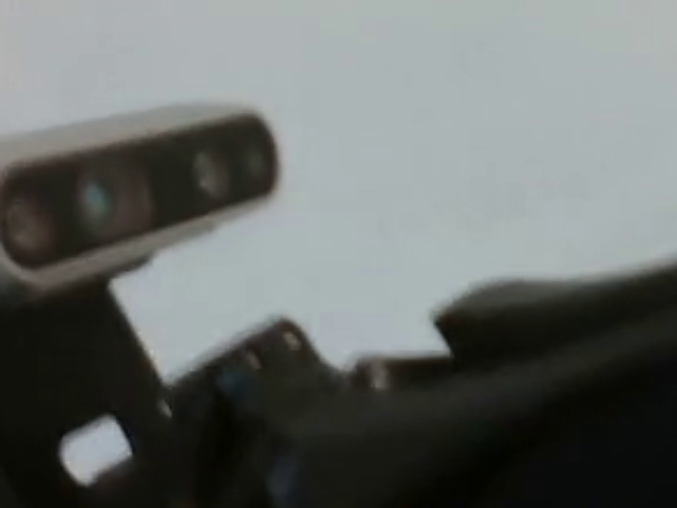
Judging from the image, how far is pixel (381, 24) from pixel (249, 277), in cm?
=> 15.9 centimetres.
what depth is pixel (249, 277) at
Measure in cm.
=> 74.8 centimetres.
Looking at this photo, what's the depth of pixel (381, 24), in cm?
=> 67.2 centimetres.
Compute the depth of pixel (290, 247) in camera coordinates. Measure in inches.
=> 28.9 inches.
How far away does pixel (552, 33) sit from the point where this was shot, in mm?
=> 652 millimetres.
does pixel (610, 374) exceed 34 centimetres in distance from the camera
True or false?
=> False.
